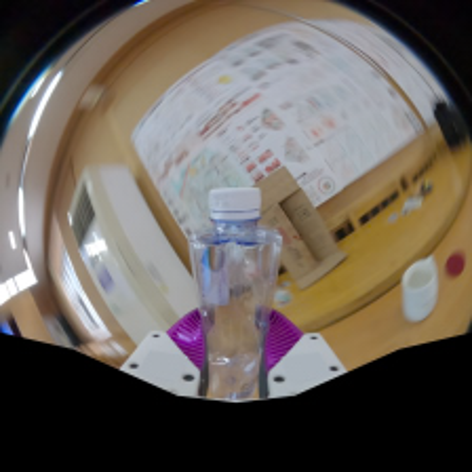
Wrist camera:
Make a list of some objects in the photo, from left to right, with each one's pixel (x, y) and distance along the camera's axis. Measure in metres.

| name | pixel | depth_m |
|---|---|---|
| white air conditioner | [133, 266] | 0.758 |
| large white poster | [291, 95] | 0.703 |
| brown cardboard box | [296, 258] | 0.674 |

